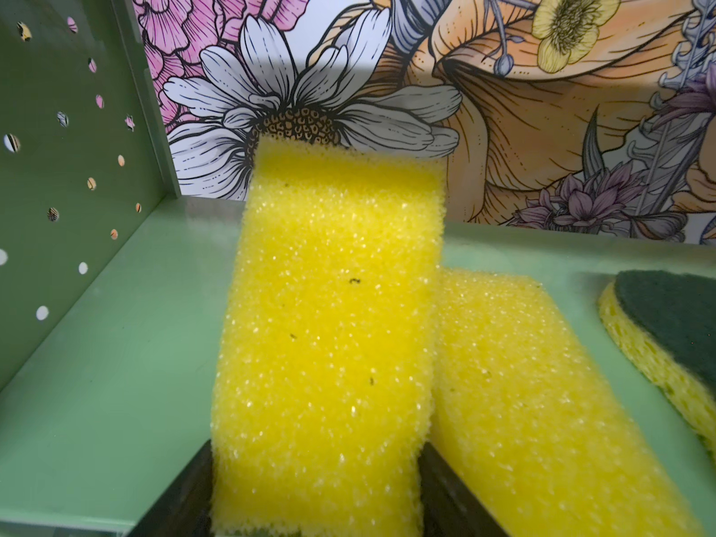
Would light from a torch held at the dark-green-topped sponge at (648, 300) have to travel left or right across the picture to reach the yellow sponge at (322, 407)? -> left
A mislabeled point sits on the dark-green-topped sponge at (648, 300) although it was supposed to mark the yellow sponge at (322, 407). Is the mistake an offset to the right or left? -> right
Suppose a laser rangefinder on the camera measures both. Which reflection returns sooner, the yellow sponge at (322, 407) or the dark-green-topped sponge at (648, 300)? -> the yellow sponge
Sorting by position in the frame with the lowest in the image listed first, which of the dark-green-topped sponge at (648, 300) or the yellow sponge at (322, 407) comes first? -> the yellow sponge
